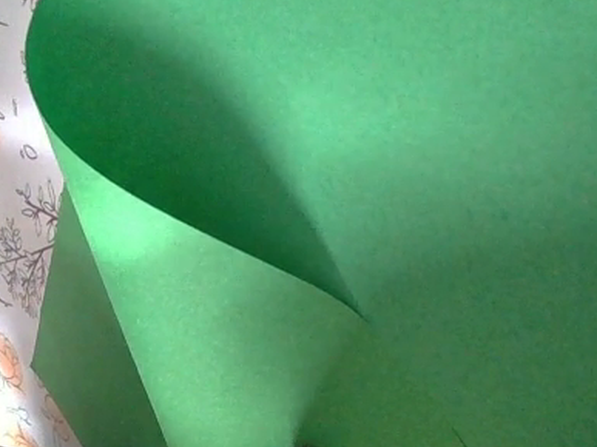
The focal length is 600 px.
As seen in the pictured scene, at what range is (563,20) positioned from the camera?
0.05m

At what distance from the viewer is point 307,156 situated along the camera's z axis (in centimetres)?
7.3

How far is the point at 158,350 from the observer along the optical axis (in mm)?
101

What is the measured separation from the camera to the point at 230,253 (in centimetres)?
8.4

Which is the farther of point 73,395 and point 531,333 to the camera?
point 73,395

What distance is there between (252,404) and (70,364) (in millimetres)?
68

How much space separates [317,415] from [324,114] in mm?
42

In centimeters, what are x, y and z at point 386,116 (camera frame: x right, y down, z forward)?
(0.9, -1.1, 6.5)

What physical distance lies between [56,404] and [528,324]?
0.13 m

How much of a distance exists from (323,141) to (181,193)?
0.088 feet

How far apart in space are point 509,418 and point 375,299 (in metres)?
0.02

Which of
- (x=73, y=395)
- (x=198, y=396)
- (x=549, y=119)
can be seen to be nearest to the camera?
(x=549, y=119)

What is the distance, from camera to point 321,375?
0.265ft

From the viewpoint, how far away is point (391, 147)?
0.07 meters

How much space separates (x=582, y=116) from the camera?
0.172 feet

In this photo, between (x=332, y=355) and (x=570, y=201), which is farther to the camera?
(x=332, y=355)

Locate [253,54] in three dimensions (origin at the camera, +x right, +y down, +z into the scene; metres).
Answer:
(-0.005, -0.021, 0.075)

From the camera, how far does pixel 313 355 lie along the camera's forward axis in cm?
8.1

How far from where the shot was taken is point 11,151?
13.4 cm

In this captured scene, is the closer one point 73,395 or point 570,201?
point 570,201

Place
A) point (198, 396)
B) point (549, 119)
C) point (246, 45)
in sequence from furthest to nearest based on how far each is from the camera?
point (198, 396)
point (246, 45)
point (549, 119)

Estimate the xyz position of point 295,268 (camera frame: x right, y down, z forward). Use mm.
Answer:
(0, 6, 79)
